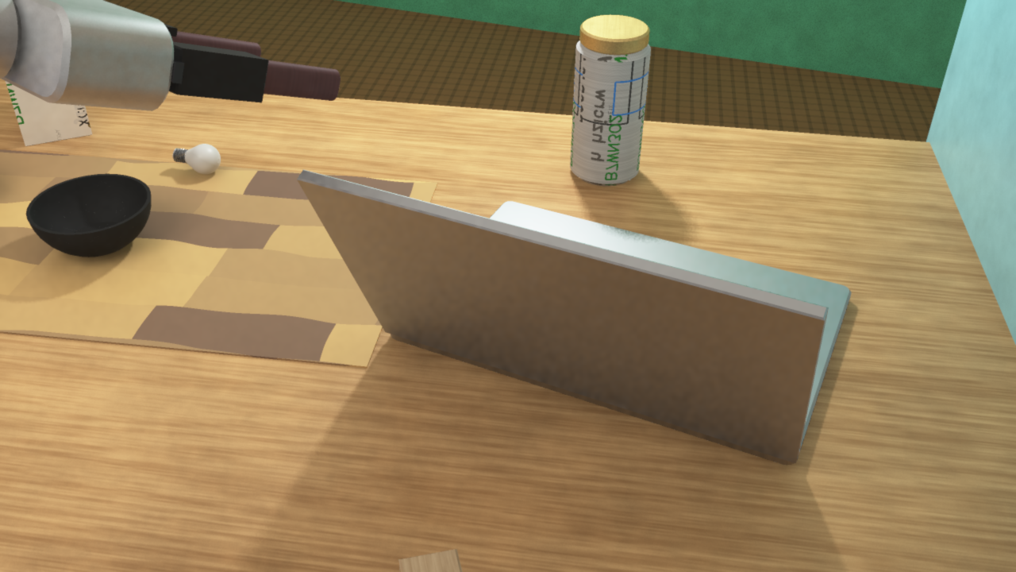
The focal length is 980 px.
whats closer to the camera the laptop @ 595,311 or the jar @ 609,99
The laptop
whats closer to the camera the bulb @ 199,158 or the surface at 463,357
The surface at 463,357
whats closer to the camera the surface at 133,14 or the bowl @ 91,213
The surface at 133,14
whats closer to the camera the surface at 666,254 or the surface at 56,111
The surface at 666,254
